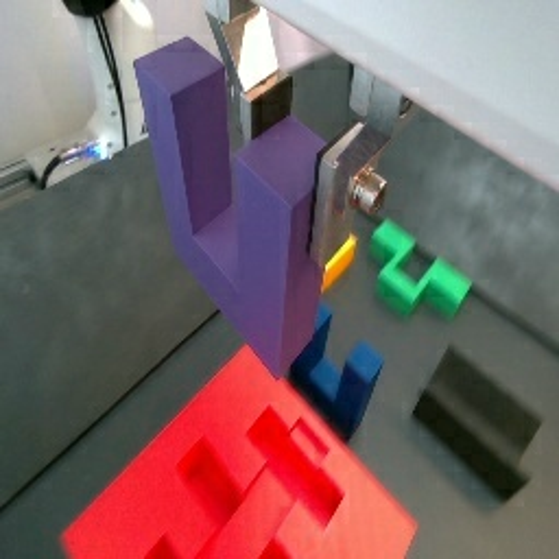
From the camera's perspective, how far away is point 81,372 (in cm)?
39.9

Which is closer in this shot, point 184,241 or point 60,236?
point 184,241

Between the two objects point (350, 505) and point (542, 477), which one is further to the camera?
point (542, 477)

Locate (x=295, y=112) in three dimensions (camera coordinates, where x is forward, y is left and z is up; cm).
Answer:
(61.4, -4.1, 22.9)

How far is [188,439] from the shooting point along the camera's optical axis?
352 mm

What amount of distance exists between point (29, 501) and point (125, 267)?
0.704 feet

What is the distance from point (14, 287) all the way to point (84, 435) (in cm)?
14.8

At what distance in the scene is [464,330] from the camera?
0.525m

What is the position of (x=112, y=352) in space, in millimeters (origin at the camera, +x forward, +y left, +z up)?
(421, 198, -66)

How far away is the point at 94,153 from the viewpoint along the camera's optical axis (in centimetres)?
59.6

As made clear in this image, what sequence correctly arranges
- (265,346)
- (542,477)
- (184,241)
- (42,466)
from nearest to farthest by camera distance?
(265,346), (184,241), (42,466), (542,477)

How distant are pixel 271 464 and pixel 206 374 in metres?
0.130

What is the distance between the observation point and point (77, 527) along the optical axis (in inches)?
11.88

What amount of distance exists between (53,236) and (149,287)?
11.7 cm

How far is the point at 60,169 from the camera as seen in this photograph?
62.6 cm

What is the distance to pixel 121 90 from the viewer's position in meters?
0.528

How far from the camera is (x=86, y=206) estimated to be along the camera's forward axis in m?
0.406

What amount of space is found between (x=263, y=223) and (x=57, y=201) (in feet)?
1.159

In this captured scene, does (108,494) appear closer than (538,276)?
Yes

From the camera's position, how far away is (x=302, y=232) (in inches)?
5.15

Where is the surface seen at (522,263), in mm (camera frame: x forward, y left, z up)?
(538, -397, 23)

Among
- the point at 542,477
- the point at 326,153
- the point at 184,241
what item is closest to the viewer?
the point at 326,153

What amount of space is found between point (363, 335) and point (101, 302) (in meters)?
0.359
